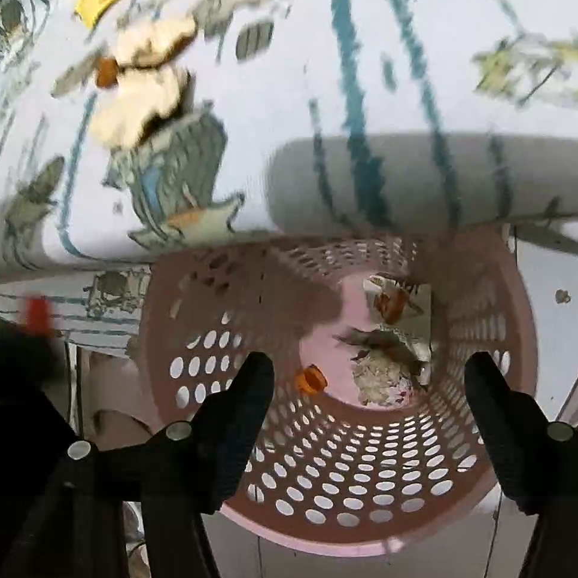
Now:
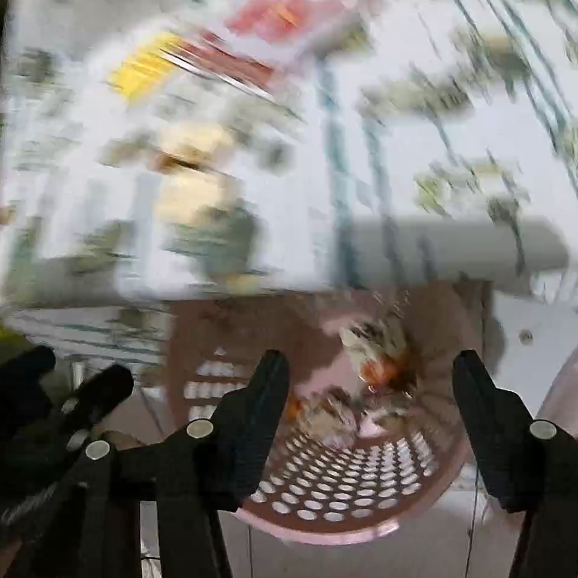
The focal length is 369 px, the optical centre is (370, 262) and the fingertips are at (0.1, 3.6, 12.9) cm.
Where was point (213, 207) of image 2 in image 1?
[165, 116]
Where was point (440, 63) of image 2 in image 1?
out of view
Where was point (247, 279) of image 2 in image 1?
[211, 217]
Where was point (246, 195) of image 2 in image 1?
[209, 93]
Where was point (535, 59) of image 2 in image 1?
out of view
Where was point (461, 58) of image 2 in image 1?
out of view
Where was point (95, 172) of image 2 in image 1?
[44, 107]
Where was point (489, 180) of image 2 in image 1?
out of view
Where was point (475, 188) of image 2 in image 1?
[562, 73]
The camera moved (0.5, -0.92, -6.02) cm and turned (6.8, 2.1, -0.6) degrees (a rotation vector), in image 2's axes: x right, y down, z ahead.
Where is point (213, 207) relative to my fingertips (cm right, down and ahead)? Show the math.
Same point in image 1: (165, 116)
Lens distortion: too large to triangulate
Depth ≈ 15.8 cm
Right of the camera ≈ -7.2 cm
Down from the camera ≈ -2.5 cm
Offset = (right, down, depth) - fingertips = (-7.2, -2.5, 15.8) - (0.1, 3.6, 12.9) = (-7.3, -6.1, 2.9) cm
Between the fingers? no
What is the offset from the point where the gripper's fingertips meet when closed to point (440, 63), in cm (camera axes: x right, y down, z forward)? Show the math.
Same point in image 1: out of view, so can't triangulate
Depth ≈ 17.2 cm
Right of the camera ≈ 3.7 cm
Down from the camera ≈ -10.5 cm
Offset = (right, down, depth) - fingertips = (3.7, -10.5, 17.2) - (0.1, 3.6, 12.9) = (3.6, -14.1, 4.3) cm
Between the fingers? no
